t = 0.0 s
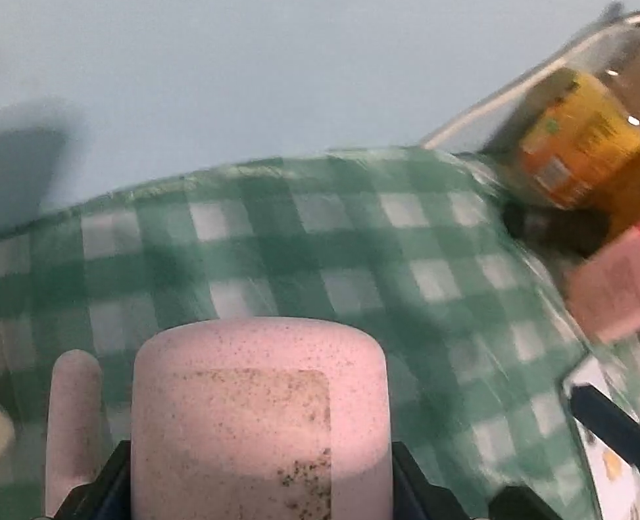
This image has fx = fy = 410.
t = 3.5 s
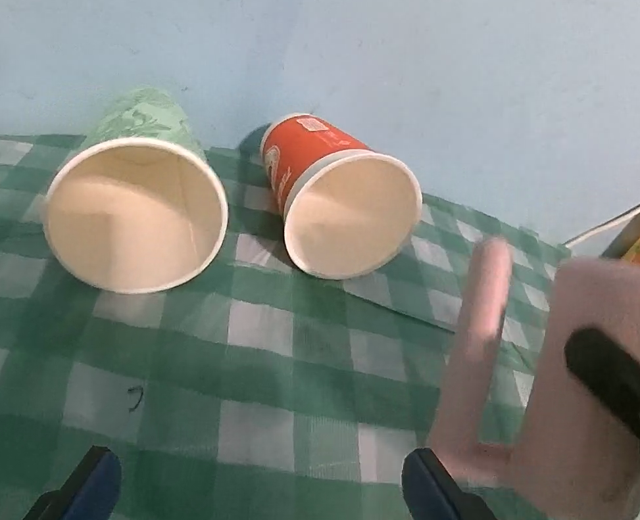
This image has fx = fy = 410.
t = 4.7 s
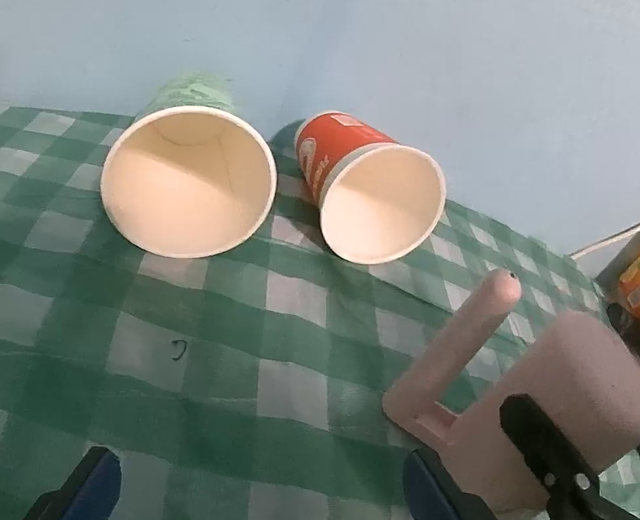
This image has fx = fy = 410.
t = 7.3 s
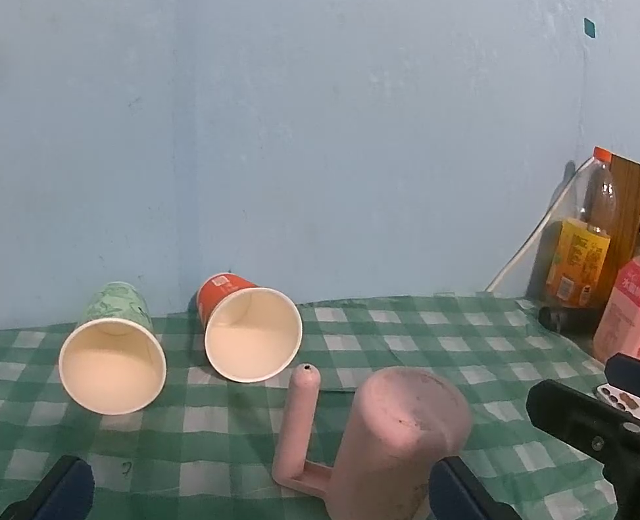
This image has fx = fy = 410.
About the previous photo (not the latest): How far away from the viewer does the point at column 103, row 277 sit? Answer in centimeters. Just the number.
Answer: 18
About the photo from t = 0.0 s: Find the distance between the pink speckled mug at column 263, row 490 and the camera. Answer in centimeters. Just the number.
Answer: 7
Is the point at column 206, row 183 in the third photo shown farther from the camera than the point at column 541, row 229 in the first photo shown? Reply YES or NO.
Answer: NO.
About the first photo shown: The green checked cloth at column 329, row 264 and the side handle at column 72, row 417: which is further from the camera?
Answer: green checked cloth
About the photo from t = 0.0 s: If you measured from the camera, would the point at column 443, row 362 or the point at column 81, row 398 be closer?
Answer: point at column 81, row 398
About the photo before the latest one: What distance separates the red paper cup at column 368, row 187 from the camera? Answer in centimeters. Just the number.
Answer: 30
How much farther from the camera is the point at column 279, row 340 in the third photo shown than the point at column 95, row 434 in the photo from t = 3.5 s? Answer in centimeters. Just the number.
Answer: 7
